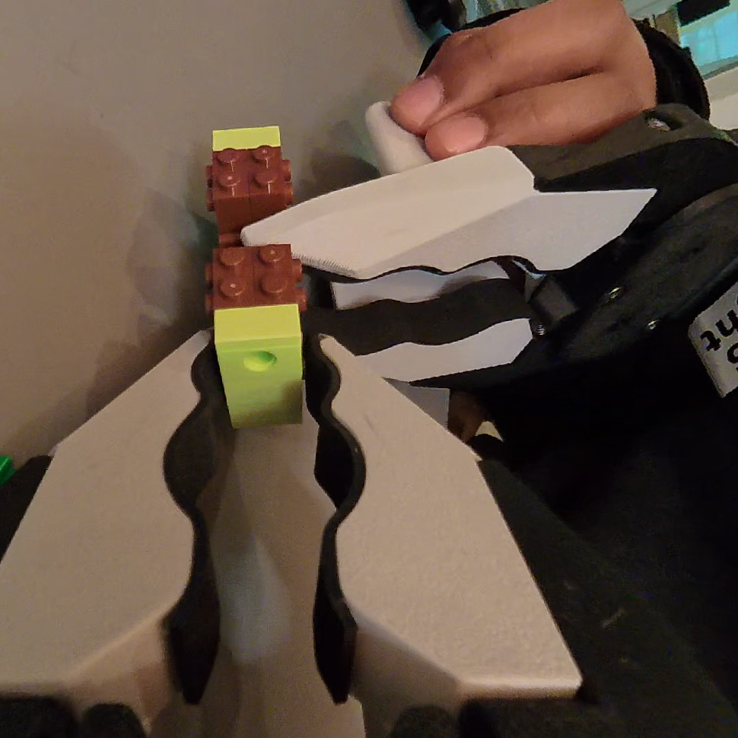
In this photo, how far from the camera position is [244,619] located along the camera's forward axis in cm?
14.4

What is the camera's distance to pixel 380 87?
294 mm

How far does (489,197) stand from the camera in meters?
0.141

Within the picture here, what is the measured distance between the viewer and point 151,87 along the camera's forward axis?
157mm

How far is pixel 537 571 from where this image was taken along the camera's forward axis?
0.079 metres

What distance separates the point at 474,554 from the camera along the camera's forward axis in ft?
0.264

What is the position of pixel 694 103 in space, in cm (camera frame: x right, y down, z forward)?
(10.9, -9.2, 24.0)

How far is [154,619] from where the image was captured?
65mm

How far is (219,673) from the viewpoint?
0.133 m

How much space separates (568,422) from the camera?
15.29 inches
